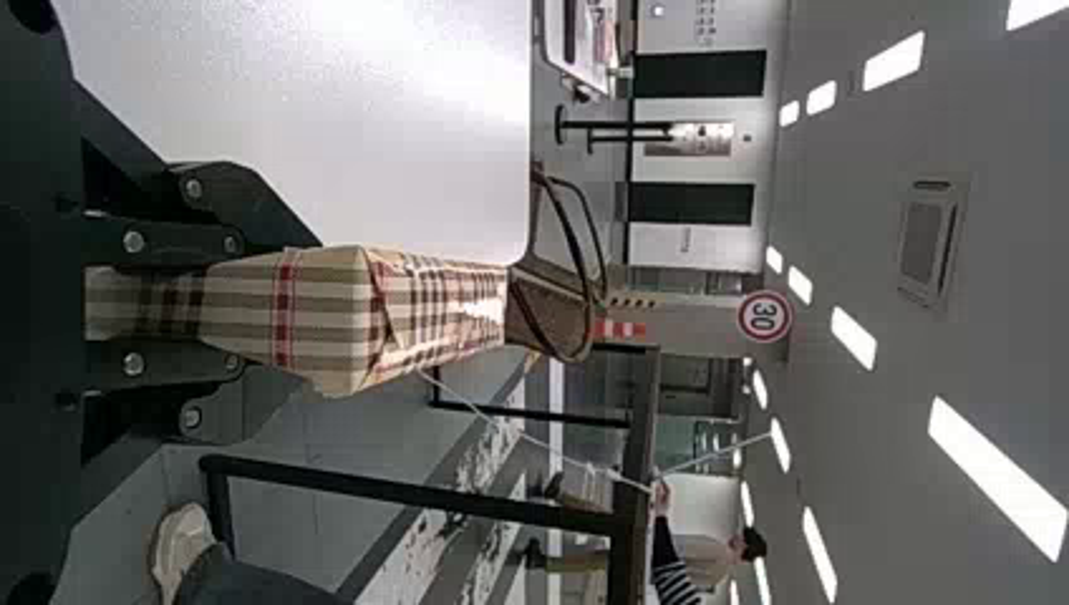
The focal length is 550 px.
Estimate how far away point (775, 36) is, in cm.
947.0
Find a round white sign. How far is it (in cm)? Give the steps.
Pixel: (767, 311)
Edges: (754, 339), (777, 292)
Span in the image = √((777 − 754)² + (339 − 292)²) = 52 px
Physical span ≈ 45.7 cm
Distance from the camera = focal length × physical span / span in the image = 550 × 45.7 / 52 = 483.4 cm
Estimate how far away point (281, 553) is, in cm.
162.8
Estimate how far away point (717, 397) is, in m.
12.469
